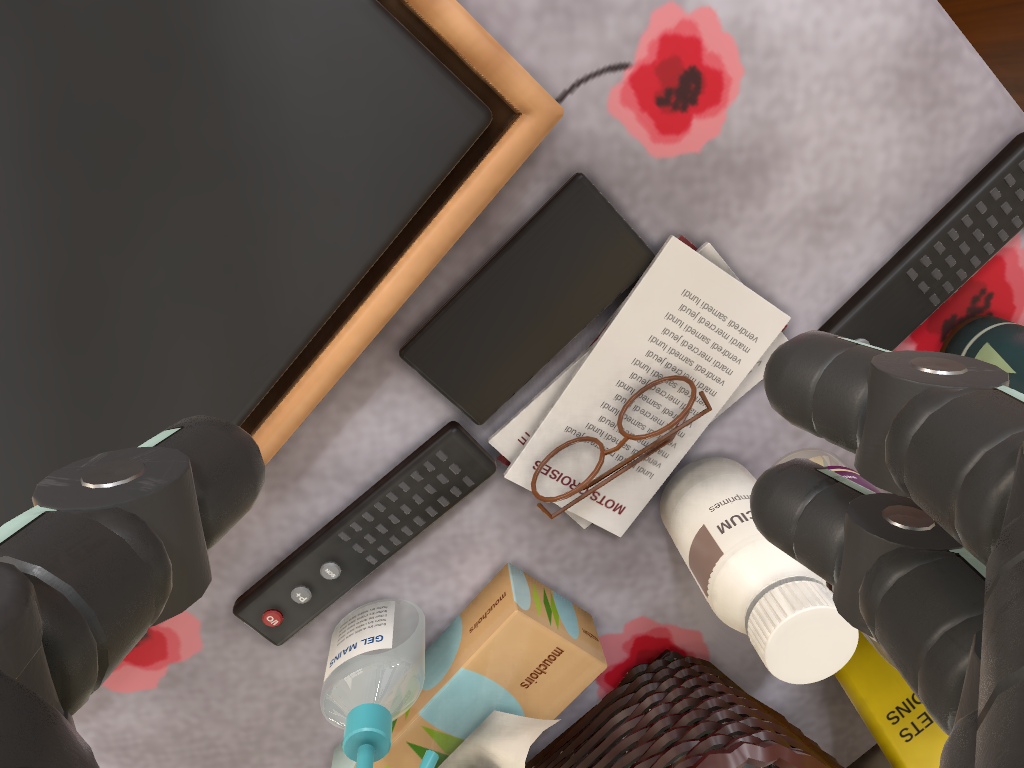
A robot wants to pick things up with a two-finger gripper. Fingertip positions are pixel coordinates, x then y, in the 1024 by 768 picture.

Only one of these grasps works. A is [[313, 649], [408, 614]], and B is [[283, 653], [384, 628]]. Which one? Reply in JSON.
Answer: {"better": "A", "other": "finger_hits_object"}

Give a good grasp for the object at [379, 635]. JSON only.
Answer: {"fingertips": [[354, 592], [365, 658]]}

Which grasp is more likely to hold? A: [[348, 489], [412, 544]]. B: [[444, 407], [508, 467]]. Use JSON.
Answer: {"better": "A", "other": "off_balance"}

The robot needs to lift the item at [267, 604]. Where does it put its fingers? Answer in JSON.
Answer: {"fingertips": [[328, 501], [397, 561]]}

